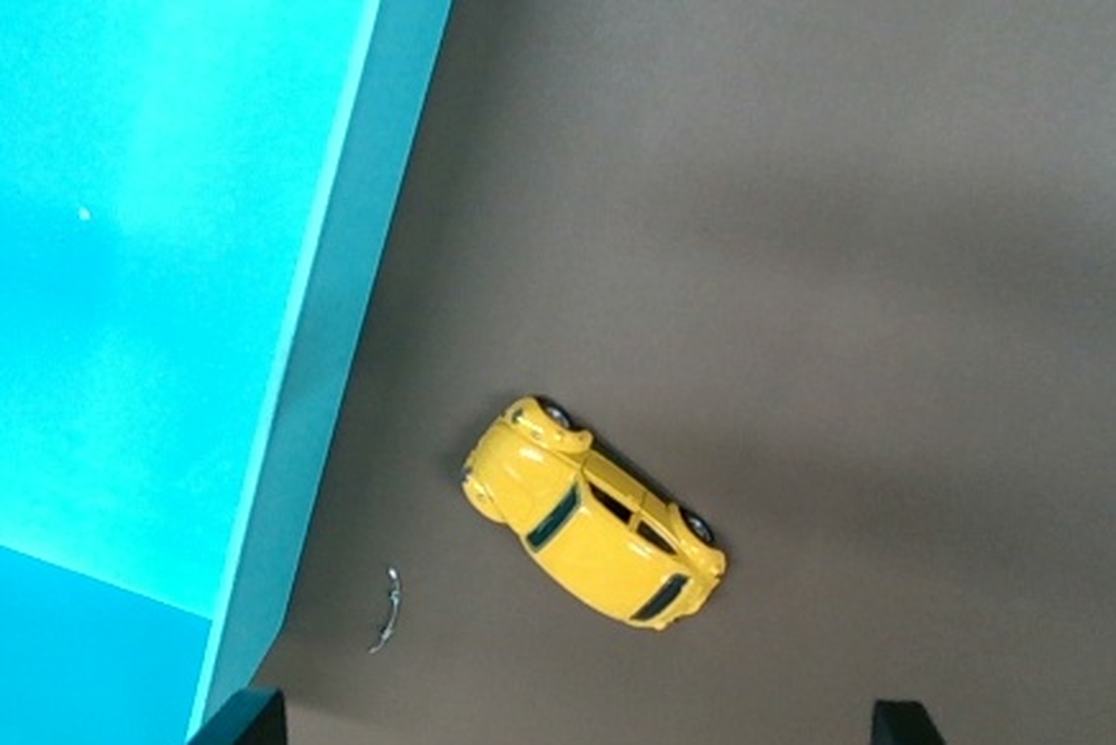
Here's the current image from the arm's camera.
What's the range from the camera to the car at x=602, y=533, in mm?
Roughly 354 mm.

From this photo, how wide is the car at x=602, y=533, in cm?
Best guess: 4.8 cm.

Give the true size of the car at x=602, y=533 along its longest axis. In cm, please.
It measures roughly 10.3 cm.

